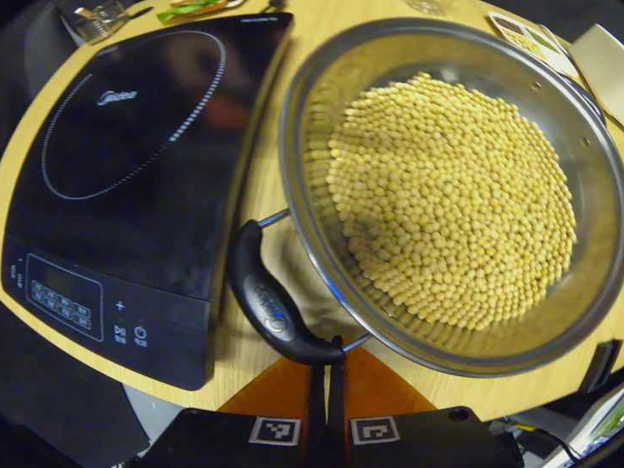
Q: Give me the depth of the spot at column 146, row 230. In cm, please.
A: 13.4
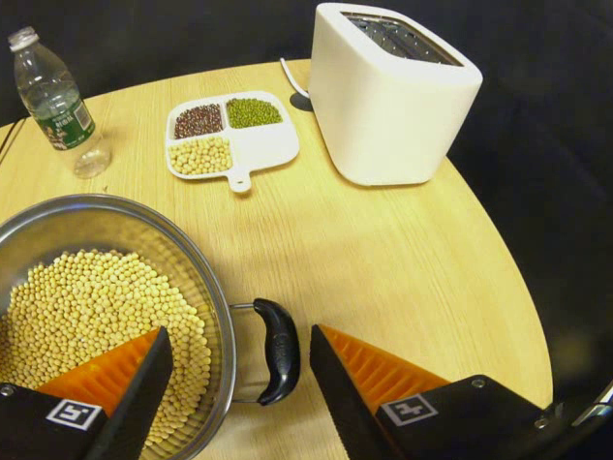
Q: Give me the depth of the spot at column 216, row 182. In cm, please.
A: 31.4
